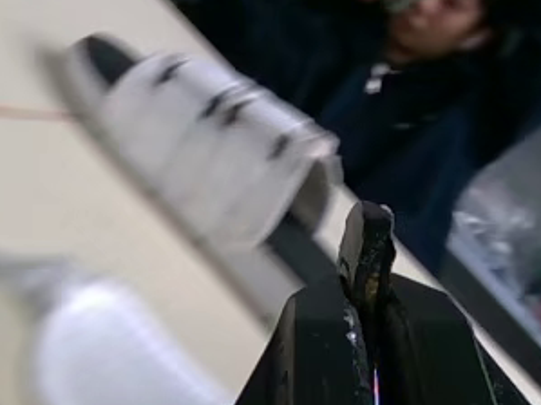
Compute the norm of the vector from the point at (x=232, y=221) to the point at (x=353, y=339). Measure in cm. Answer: 26.7 centimeters
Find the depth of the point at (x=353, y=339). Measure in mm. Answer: 74 millimeters
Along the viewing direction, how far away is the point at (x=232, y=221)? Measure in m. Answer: 0.340 meters
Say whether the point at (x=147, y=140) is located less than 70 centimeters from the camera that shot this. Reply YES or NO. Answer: YES
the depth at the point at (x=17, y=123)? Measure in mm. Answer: 341 millimeters
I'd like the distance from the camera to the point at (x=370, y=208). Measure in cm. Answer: 9.1 centimeters
